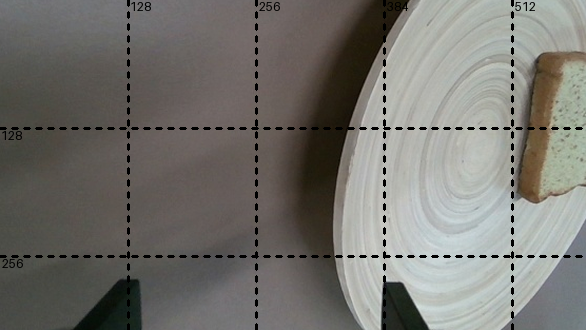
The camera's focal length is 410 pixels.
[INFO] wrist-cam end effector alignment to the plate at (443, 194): Right: 11.8 cm, up: 1.1 cm
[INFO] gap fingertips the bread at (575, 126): 27.1 cm
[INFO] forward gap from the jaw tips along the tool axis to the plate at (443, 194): 12.0 cm
